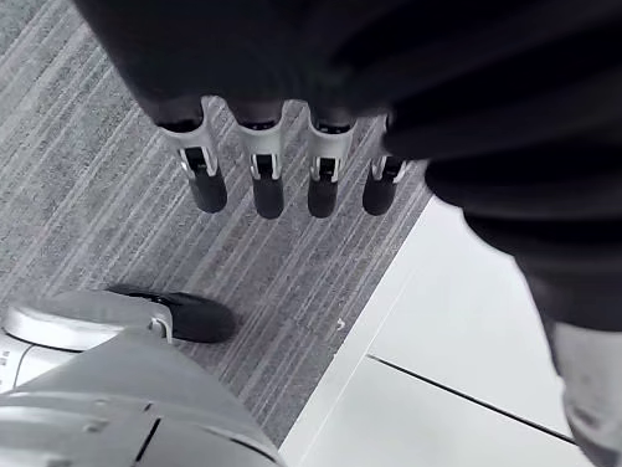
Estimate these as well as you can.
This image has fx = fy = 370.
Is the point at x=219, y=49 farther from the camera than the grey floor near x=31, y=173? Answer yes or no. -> no
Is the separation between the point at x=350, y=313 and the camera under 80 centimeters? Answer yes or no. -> yes
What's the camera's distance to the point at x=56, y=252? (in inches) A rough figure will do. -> 20 inches
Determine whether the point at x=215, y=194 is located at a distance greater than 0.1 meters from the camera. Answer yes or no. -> yes
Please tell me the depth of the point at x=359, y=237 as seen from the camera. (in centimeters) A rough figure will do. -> 62 centimeters
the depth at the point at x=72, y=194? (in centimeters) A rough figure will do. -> 52 centimeters
